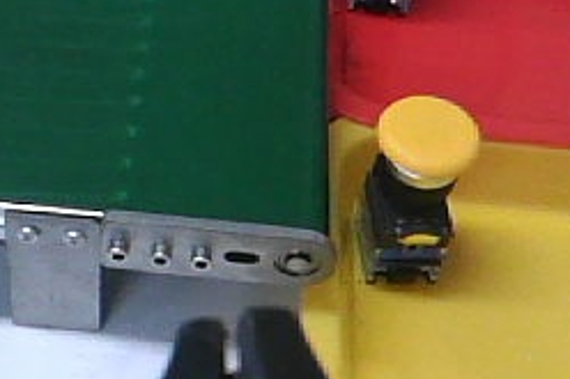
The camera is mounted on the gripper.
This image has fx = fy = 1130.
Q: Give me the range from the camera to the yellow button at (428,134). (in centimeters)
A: about 41.0 cm
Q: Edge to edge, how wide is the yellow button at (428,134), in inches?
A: about 1.4 in
